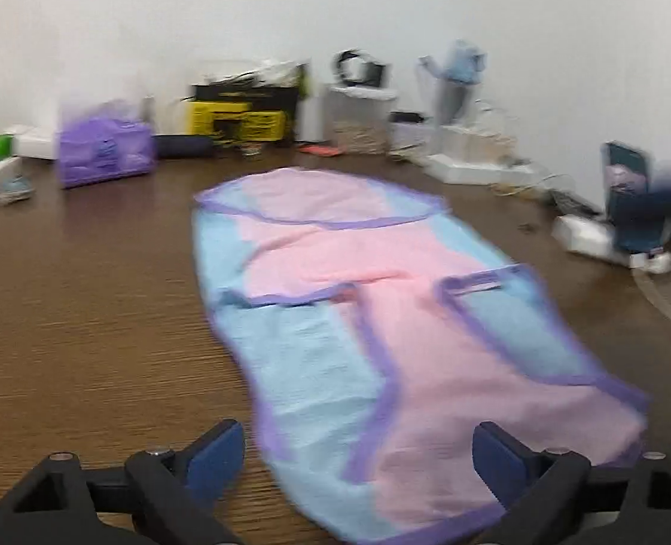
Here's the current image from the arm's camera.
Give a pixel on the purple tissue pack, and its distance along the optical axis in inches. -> (106,152), 20.2 inches
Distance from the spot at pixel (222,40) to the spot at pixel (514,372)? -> Approximately 28.9 inches.
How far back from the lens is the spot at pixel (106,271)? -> Approximately 11.6 inches.
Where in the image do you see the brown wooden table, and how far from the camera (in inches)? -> (36,314), 9.5 inches
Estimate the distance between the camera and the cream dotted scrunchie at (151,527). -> This photo doesn't show any cream dotted scrunchie.
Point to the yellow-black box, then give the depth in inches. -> (243,113), 26.3 inches
